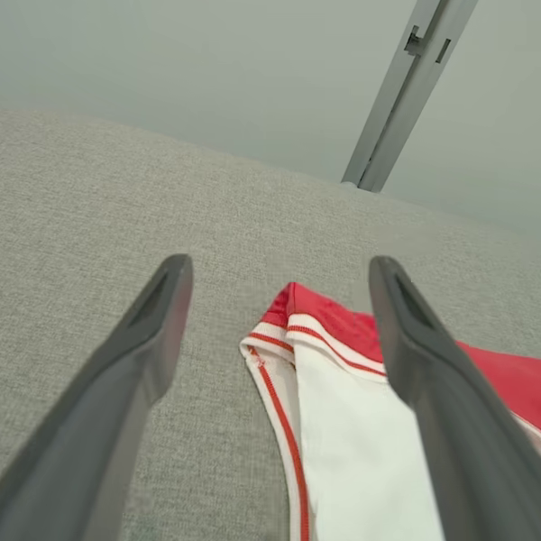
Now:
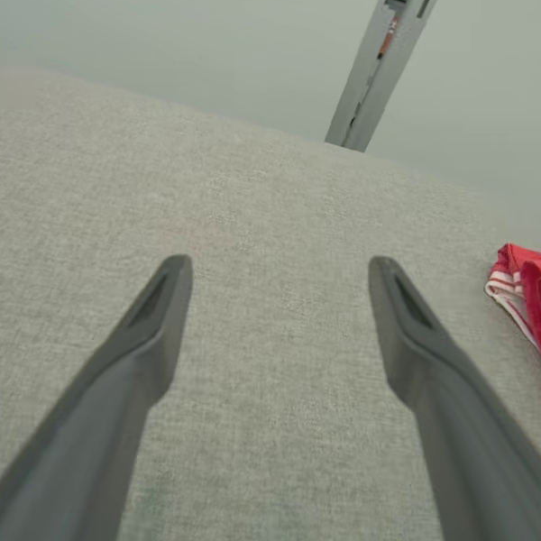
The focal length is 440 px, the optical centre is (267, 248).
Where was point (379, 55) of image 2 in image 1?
[397, 99]
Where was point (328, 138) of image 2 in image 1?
[344, 180]
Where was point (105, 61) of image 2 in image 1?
[133, 102]
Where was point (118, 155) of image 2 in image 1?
[157, 210]
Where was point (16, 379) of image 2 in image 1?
hidden
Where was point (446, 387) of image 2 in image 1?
on the gripper
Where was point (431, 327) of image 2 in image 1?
on the gripper
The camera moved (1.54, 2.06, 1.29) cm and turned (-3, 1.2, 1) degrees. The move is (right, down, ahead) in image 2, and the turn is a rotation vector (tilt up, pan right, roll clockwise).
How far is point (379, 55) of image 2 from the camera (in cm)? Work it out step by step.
In image 1: (397, 99)
Lens distortion: small
Without the rotation = (397, 99) rotated by (3, -1.2, -1) degrees = (387, 72)
Shift in y = 72 - 55 = 17 px
Pixels from centre = 72 - 248 = -176 px
Depth = (focal length * move down - pixels from centre * move ahead) / shift = (440 * 2.06 - (-176) * 1.29) / 17 = (906.4 - (-227.04)) / 17 = 1133.44 / 17 = 66.7 cm
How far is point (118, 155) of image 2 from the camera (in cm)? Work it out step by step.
In image 1: (157, 210)
Lens distortion: small
Without the rotation = (157, 210) rotated by (3, -1.2, -1) degrees = (146, 188)
Shift in y = 188 - 155 = 33 px
Pixels from centre = 188 - 248 = -60 px
Depth = (focal length * move down - pixels from centre * move ahead) / shift = (440 * 2.06 - (-60) * 1.29) / 33 = (906.4 - (-77.4)) / 33 = 983.8 / 33 = 29.8 cm
